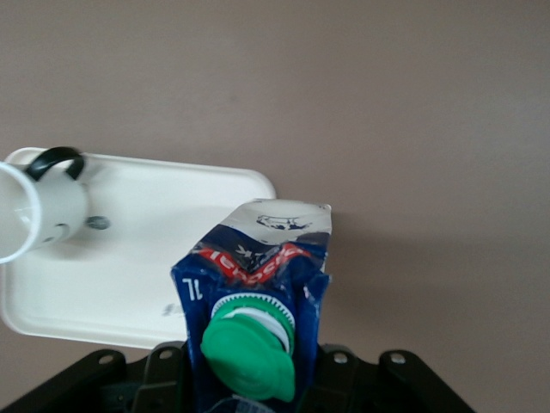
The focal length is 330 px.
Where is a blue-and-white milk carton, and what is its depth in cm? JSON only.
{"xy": [253, 284], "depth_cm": 10.3}
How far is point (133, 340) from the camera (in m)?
0.397
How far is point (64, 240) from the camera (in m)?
0.388
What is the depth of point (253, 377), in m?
0.098
